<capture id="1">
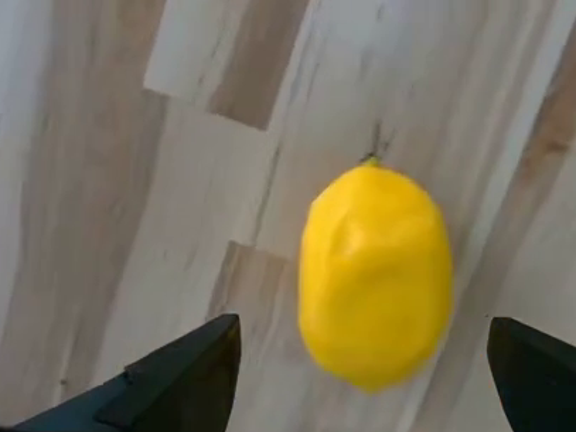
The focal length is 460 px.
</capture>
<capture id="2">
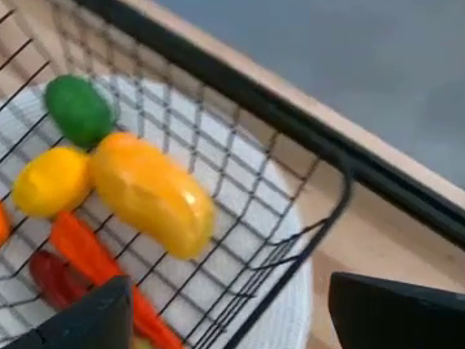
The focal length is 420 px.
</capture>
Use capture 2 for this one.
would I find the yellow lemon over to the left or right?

left

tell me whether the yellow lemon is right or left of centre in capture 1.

right

